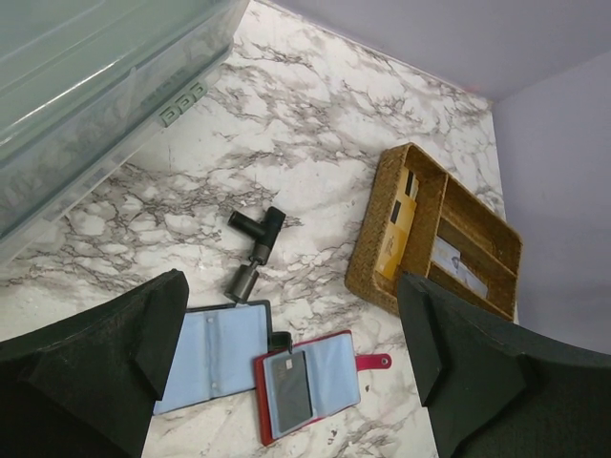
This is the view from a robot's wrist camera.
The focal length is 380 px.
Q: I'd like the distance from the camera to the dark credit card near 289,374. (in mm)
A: 462 millimetres from the camera.
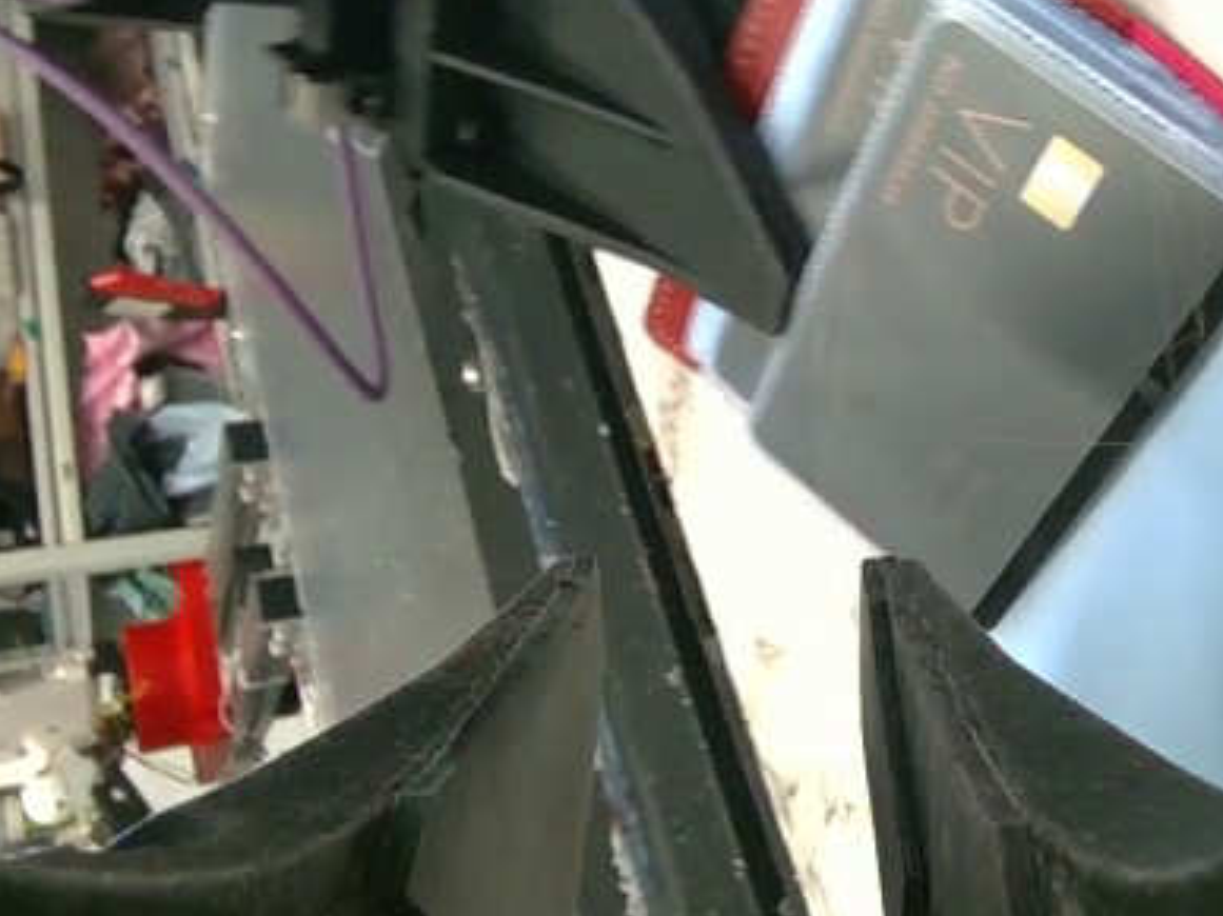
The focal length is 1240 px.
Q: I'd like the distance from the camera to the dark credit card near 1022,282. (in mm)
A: 181 millimetres from the camera.
